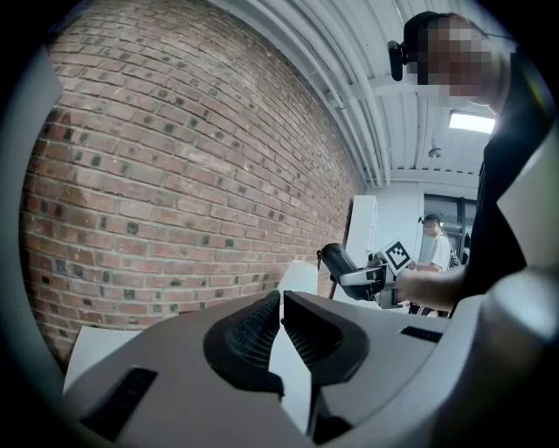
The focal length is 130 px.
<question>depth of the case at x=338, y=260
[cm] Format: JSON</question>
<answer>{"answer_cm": 29.6}</answer>
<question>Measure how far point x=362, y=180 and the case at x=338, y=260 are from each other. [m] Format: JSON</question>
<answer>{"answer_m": 2.476}</answer>
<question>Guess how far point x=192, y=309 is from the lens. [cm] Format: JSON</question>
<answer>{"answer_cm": 44.5}</answer>
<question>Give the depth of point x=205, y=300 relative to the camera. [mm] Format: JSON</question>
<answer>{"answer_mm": 488}</answer>
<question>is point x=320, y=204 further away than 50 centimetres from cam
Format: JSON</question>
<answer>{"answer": true}</answer>
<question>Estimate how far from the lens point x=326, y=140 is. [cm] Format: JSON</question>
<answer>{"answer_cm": 106.4}</answer>
